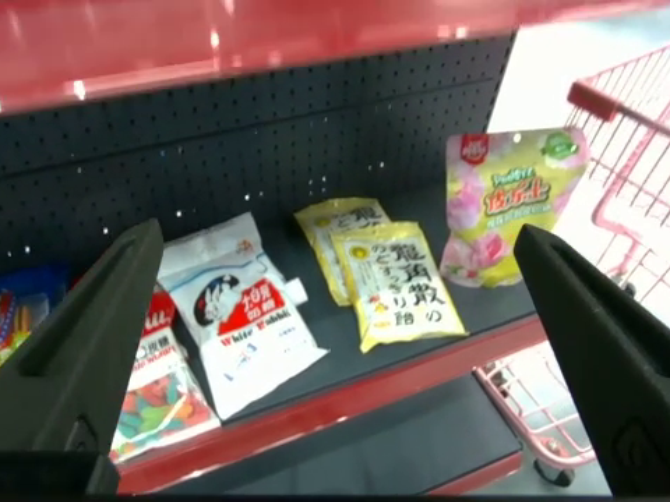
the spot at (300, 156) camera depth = 64 cm
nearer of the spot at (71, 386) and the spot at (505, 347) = the spot at (71, 386)
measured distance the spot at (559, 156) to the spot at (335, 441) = 62 cm
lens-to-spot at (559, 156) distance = 54 cm
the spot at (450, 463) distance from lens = 85 cm
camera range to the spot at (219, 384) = 48 cm
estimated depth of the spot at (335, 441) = 85 cm
